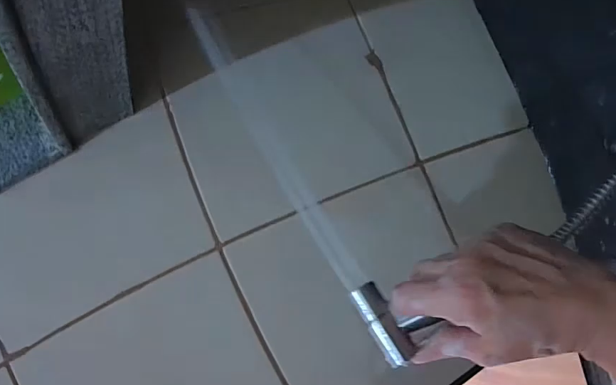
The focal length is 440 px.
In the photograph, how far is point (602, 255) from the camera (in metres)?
0.621

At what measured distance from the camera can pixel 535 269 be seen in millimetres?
214

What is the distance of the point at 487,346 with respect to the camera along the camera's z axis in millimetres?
217

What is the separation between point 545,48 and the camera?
0.629 metres

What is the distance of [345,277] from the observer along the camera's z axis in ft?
0.892

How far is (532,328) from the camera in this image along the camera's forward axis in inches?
7.89

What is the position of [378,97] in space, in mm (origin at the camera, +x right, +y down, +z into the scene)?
(95, -136, 613)

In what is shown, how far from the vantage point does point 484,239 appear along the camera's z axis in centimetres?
23.7

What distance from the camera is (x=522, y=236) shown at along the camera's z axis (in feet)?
0.766

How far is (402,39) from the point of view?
658mm
